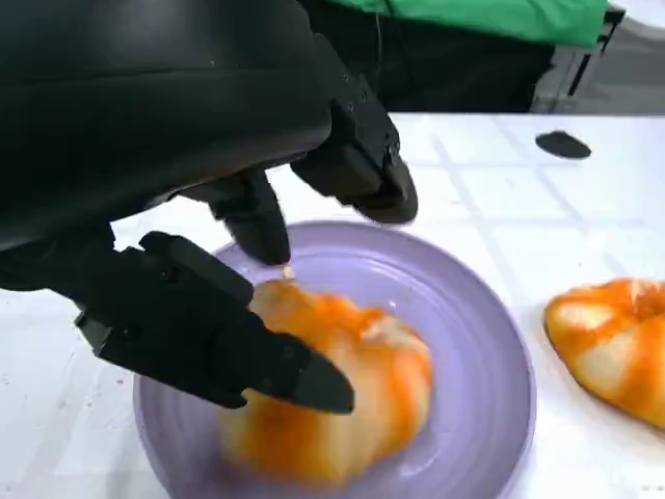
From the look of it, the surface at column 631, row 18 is 60.5 centimetres from the camera.
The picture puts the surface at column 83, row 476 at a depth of 18.1 centimetres.
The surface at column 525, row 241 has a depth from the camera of 31.9 centimetres.
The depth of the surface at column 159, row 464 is 16.0 centimetres.
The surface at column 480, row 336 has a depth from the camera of 23.2 centimetres.
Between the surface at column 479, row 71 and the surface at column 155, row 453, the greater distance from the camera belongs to the surface at column 479, row 71.
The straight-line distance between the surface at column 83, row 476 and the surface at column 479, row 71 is 66.8 centimetres.
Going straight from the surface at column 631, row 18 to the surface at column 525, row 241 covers 53.3 centimetres.
